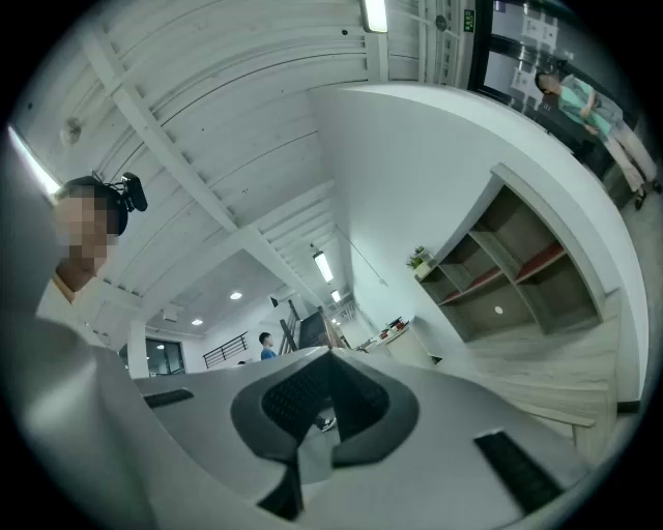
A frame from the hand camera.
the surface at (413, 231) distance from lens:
99.9 centimeters.
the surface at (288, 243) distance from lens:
236.2 centimeters.
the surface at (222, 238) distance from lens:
147.6 centimeters.
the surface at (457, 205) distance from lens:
59.2 centimeters.
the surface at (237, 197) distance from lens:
140.5 centimeters.
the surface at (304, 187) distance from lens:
163.9 centimeters.
